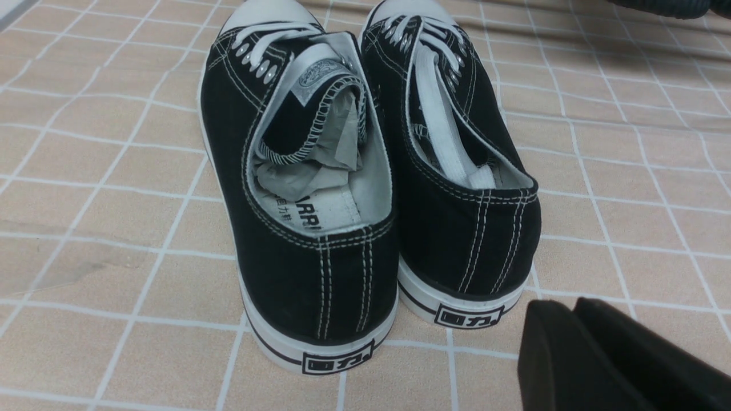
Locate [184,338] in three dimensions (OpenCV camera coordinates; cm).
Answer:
(-8.1, 5.6, 22.8)

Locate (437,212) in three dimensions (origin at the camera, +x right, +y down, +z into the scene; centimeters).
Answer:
(2.8, 0.0, 20.8)

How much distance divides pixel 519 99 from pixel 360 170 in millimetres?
196

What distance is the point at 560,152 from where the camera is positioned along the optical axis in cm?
35.2

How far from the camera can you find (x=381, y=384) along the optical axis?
22.3 centimetres

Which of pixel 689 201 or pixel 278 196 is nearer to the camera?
pixel 278 196

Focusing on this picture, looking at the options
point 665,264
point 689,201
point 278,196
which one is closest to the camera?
point 278,196

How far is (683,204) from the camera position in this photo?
32.6cm

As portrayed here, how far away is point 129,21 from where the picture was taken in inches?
16.40

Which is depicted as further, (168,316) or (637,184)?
(637,184)

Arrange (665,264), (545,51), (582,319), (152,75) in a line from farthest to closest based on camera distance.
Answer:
(545,51), (152,75), (665,264), (582,319)

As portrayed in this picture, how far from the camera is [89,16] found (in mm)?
416

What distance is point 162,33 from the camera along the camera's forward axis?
40.9 centimetres

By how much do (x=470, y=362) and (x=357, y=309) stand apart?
0.078 m

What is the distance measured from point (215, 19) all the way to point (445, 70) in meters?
0.246

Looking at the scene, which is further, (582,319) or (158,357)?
(158,357)

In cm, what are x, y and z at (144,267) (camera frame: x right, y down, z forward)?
(-10.9, 2.7, 25.2)

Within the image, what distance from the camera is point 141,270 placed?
25.1 centimetres

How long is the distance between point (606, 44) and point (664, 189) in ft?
0.646

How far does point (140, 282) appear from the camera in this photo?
0.246 meters

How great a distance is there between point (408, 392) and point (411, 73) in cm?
15.6

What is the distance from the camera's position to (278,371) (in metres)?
0.222

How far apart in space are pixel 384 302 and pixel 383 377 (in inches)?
1.89
